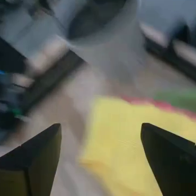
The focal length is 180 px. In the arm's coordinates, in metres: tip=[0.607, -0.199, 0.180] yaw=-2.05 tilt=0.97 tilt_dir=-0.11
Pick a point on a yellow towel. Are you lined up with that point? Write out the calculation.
Yellow towel: pixel (122, 139)
Spot straight below the gripper: (134, 155)
Error right in the image ≈ -0.011 m
Error up in the image ≈ 0.018 m
Image right, in the arm's axes = (cos(yaw), sin(yaw)) = (cos(-2.05), sin(-2.05)) = (-0.461, -0.887)
Image up, in the arm's axes = (-sin(yaw), cos(yaw)) = (0.887, -0.461)
Move = error right * image right + error up * image up = -0.011 * (-0.461, -0.887) + 0.018 * (0.887, -0.461) = (0.021, 0.001) m
New position = tip + move = (0.607, -0.199) + (0.021, 0.001) = (0.628, -0.198) m
Length of the move = sqrt(0.021^2 + 0.001^2) = 0.021 m
Lined up (within 0.02 m)? 0.021 >= 0.02, so no
